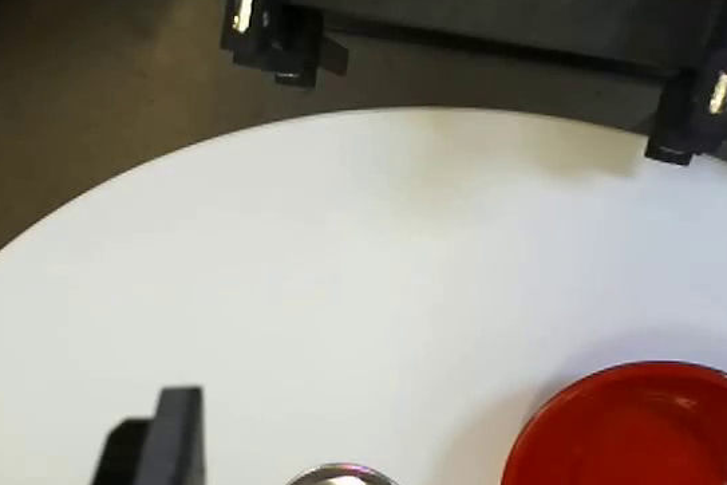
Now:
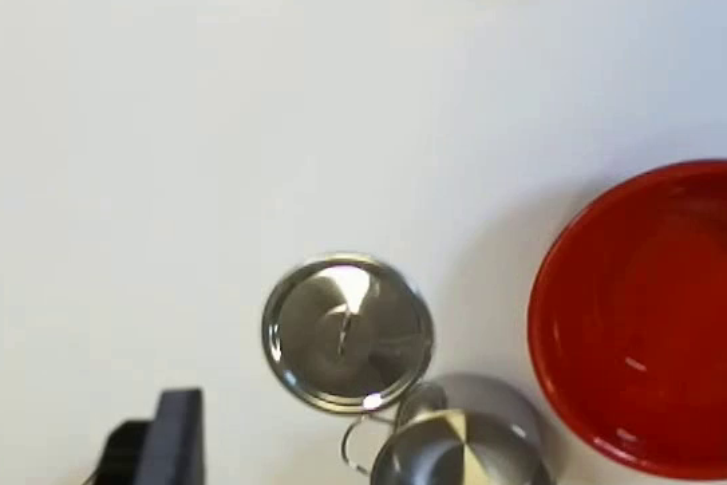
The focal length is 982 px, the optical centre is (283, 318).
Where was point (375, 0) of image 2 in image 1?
[334, 243]
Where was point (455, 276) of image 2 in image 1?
[436, 478]
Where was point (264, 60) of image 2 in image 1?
[244, 301]
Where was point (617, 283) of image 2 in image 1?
[584, 472]
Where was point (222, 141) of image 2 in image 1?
[215, 373]
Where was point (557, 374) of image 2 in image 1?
out of view
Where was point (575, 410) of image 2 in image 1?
out of view
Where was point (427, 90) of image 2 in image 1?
[390, 314]
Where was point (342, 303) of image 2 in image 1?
out of view
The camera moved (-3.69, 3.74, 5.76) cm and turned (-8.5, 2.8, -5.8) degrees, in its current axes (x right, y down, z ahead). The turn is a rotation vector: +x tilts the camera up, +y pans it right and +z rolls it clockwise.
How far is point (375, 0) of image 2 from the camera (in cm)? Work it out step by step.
Match in image 1: (334, 243)
Lens distortion: small
Corrected for the turn = (334, 243) rotated by (8.5, -2.8, 5.8) degrees = (302, 97)
Shift in y = 97 − 0 = 97 px
Pixels from centre = 97 − 318 = -221 px
Depth = (focal length × move down − pixels from centre × move ahead) ÷ shift = (982 × 3.74 − (-221) × 5.76) ÷ 97 = (3672.68 − (-1272.96)) ÷ 97 = 4945.64 ÷ 97 = 51.0 cm
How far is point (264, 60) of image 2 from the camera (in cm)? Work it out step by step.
Match in image 1: (244, 301)
Lens distortion: small
Corrected for the turn = (244, 301) rotated by (8.5, -2.8, 5.8) degrees = (204, 147)
Shift in y = 147 − 60 = 87 px
Pixels from centre = 147 − 318 = -171 px
Depth = (focal length × move down − pixels from centre × move ahead) ÷ shift = (982 × 3.74 − (-171) × 5.76) ÷ 87 = (3672.68 − (-984.96)) ÷ 87 = 4657.64 ÷ 87 = 53.5 cm
